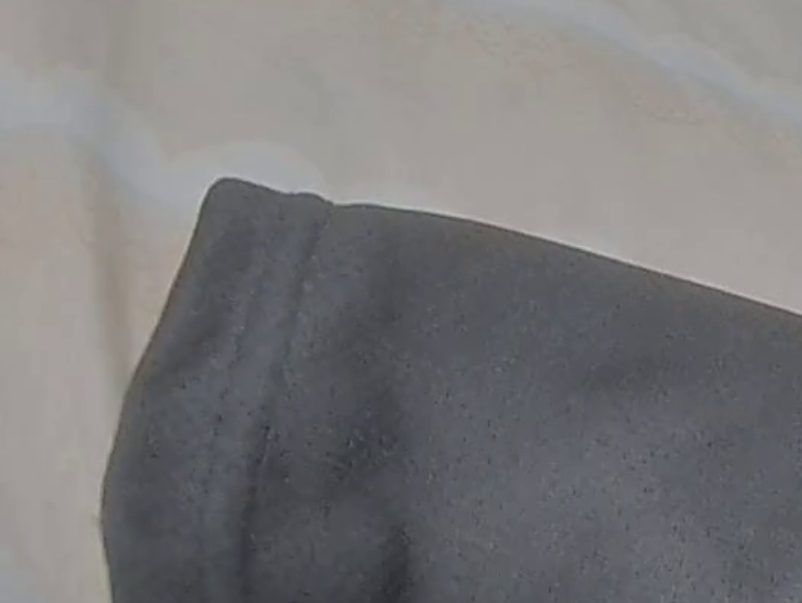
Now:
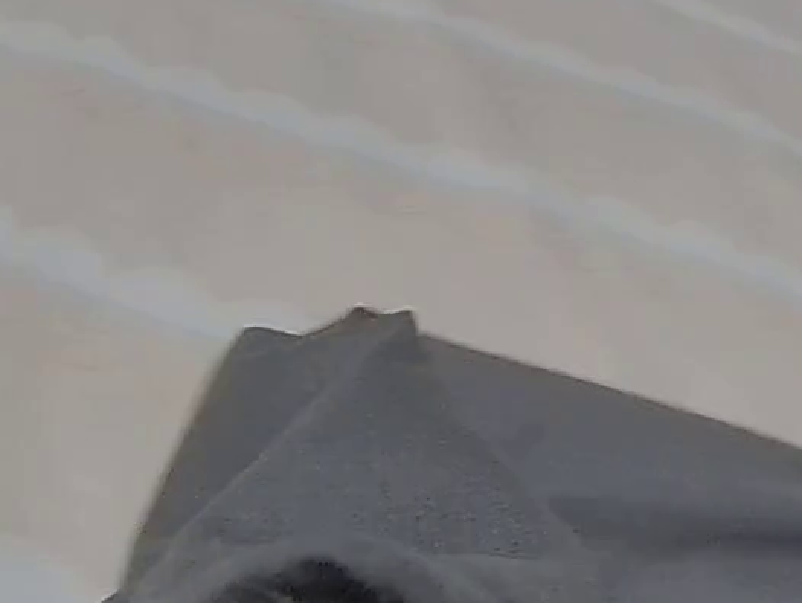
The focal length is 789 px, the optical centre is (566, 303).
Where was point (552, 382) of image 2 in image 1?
out of view
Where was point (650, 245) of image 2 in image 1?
out of view
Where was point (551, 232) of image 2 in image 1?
out of view
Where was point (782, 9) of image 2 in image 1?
out of view
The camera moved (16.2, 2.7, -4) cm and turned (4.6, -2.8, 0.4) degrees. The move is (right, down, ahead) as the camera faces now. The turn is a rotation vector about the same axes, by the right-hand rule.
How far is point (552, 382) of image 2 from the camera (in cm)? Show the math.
Match in image 1: out of view, so can't triangulate
Estimated depth ≈ 19.2 cm
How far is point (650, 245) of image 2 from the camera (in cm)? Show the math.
Match in image 1: out of view, so can't triangulate
Estimated depth ≈ 24.5 cm
